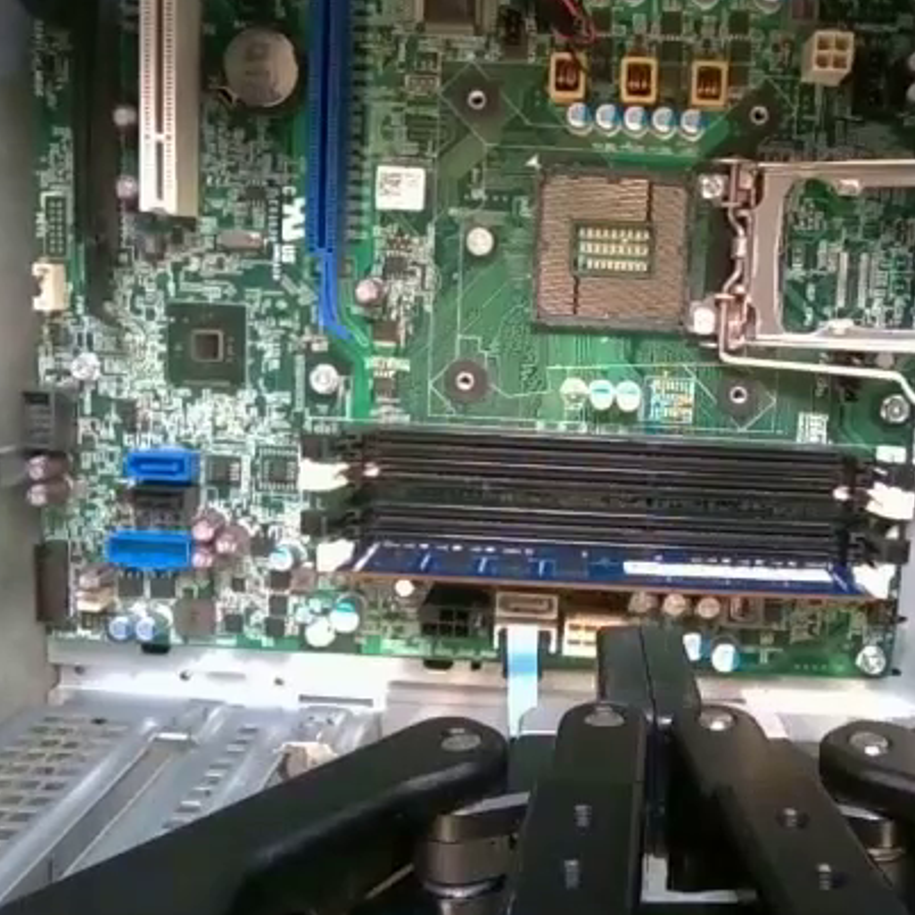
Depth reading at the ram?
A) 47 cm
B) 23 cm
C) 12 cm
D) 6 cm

B

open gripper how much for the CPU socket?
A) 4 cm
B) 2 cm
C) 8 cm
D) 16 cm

A

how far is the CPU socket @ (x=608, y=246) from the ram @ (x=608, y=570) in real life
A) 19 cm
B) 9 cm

B

